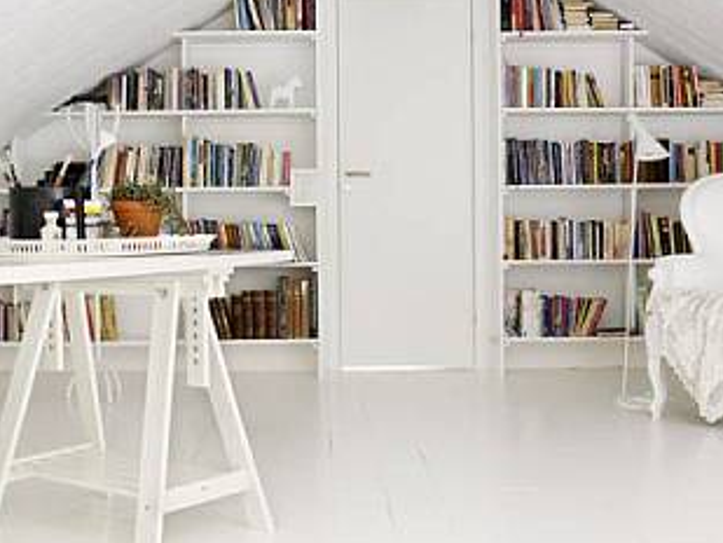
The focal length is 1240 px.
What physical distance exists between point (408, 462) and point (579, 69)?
317 cm

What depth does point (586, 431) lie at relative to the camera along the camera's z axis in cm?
463

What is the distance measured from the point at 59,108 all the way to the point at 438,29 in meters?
2.01

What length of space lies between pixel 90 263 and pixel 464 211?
4.13 m

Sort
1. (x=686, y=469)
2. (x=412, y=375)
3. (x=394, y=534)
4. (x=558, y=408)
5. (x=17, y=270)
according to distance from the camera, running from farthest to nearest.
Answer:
(x=412, y=375), (x=558, y=408), (x=686, y=469), (x=394, y=534), (x=17, y=270)

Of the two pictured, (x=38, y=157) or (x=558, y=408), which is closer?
(x=558, y=408)

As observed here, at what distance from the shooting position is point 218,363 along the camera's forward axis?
3138 millimetres

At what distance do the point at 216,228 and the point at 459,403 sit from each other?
177cm

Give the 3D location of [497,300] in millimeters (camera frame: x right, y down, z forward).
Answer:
(701, 151, 6430)

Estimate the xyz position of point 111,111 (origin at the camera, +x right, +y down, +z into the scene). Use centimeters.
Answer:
(-127, -82, 625)

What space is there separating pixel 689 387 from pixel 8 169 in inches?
107

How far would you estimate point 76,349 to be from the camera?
3487 mm

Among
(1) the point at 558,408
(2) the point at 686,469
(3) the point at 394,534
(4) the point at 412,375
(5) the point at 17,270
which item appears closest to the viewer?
(5) the point at 17,270

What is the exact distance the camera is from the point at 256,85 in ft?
21.4

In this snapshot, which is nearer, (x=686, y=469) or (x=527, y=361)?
(x=686, y=469)

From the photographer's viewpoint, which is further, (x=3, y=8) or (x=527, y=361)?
(x=527, y=361)

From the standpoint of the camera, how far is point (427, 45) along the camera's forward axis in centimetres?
646

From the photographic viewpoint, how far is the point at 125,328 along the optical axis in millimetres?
6496

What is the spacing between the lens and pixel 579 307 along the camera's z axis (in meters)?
6.42

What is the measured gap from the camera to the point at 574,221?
256 inches

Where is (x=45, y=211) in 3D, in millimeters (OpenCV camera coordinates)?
(-772, -146, 3001)

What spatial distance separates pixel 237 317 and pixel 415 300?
3.10 feet

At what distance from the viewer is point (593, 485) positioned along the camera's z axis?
372cm
